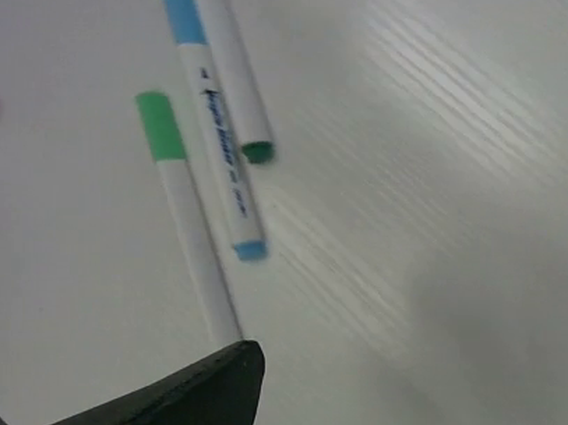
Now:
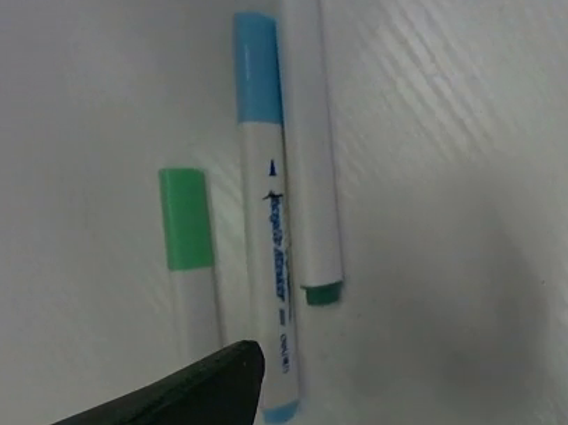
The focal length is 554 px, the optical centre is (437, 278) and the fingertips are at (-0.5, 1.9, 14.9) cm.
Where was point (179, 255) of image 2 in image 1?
[158, 152]
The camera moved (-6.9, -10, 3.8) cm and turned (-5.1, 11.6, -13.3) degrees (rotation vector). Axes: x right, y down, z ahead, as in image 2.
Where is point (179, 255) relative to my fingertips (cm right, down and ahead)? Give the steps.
Same point in image 1: (158, 152)
Lens distortion: small
With the camera's turn undone = (158, 152) rotated by (5.1, -11.6, 13.3) degrees = (39, -8)
Parallax in y = -8 − 255 = -263 px
Pixels from centre = -8 − 278 = -286 px
Depth = (focal length × move down − pixels from centre × move ahead) ÷ parallax = (554 × (-10) − (-286) × 3.8) ÷ (-263) = (-5540 − (-1086.8)) ÷ (-263) = -4453.2 ÷ (-263) = 16.9 cm
Right of the camera = (x − centre x) × depth ÷ focal length = (179 − 437) × 16.9 ÷ 554 = -7.9 cm
Down from the camera = (y − centre y) × depth ÷ focal length = (255 − 278) × 16.9 ÷ 554 = -0.7 cm
From the fingertips = (right, down, depth) − fingertips = (-7.9, -0.7, 16.9) − (-0.5, 1.9, 14.9) = (-7.4, -2.6, 2.0) cm
If I closed now, would that point be between the fingertips? no
